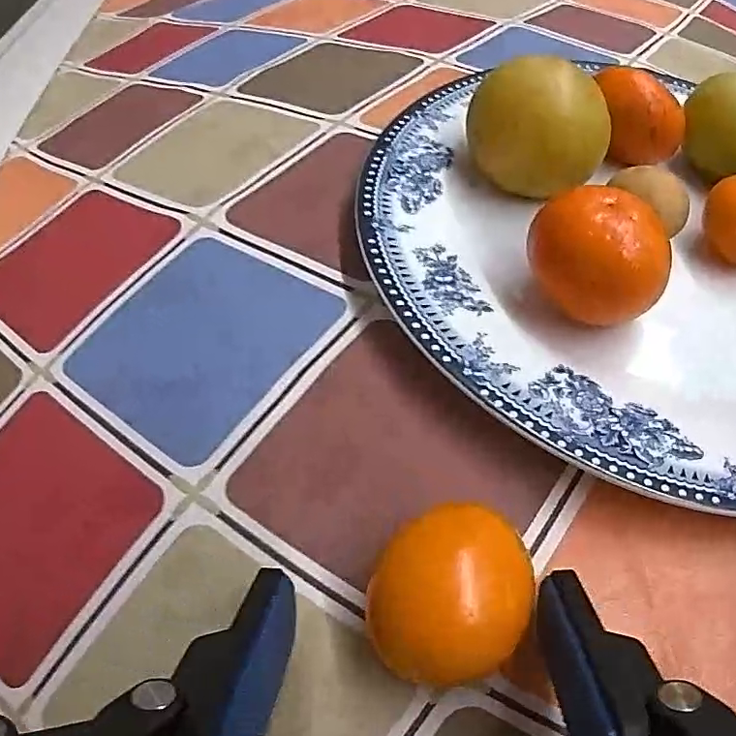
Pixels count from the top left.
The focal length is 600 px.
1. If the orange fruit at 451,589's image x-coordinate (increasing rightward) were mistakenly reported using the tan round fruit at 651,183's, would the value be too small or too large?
Too large
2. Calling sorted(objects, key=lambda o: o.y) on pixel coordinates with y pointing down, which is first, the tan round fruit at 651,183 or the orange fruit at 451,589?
The tan round fruit
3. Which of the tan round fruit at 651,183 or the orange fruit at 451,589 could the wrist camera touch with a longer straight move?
The tan round fruit
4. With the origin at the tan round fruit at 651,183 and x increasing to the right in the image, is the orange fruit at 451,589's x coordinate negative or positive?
Negative
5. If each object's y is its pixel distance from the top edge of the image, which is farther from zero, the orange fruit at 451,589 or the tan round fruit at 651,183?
The orange fruit
